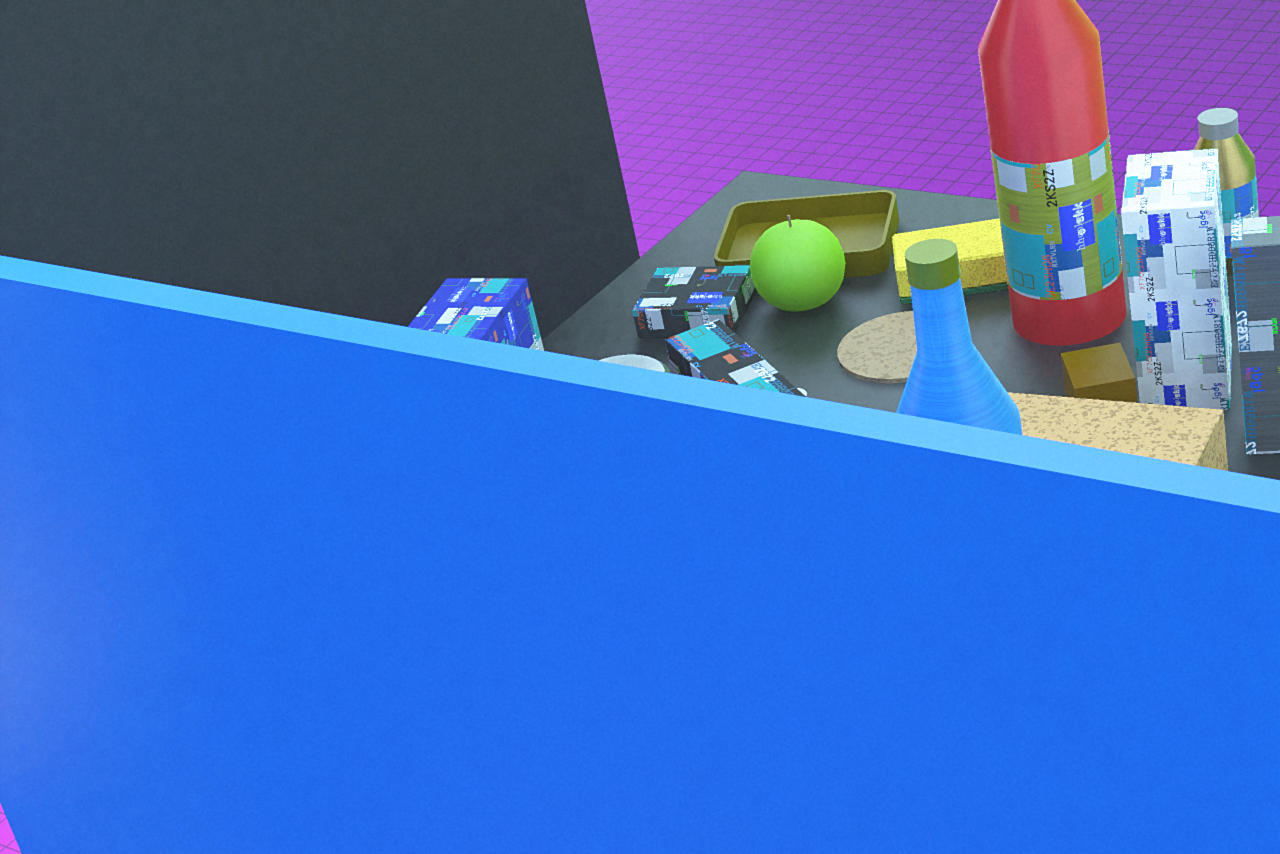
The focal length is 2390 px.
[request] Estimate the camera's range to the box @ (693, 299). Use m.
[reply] about 1.95 metres
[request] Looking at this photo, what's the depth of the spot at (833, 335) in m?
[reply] about 1.91 metres
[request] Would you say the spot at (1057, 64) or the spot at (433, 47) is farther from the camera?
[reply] the spot at (433, 47)
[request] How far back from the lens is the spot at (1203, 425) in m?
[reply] about 1.55 metres
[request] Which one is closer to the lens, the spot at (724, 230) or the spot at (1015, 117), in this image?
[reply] the spot at (1015, 117)
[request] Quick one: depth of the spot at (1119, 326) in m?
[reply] about 1.84 metres
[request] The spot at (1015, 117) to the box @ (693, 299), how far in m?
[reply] about 0.33 metres
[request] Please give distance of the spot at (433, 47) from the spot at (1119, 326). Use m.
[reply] about 0.64 metres
